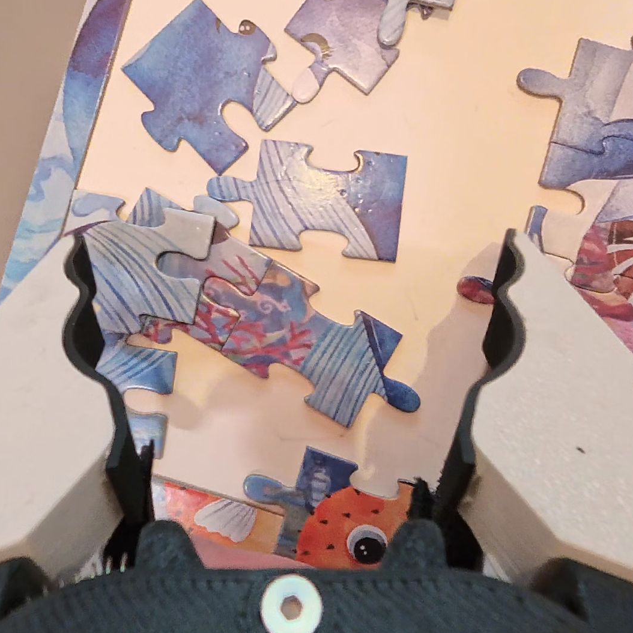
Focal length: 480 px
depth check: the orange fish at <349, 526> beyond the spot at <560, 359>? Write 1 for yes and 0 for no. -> 1
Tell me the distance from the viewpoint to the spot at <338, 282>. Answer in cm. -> 15.3 cm
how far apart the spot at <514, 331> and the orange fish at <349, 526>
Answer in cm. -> 9.4 cm
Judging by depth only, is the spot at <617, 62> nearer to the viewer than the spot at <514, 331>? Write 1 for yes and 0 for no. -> 0
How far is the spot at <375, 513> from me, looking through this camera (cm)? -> 15.9 cm
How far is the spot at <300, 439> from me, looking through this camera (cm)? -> 15.7 cm
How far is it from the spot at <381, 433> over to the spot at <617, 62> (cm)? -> 13.9 cm
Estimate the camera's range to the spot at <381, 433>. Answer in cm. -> 15.7 cm
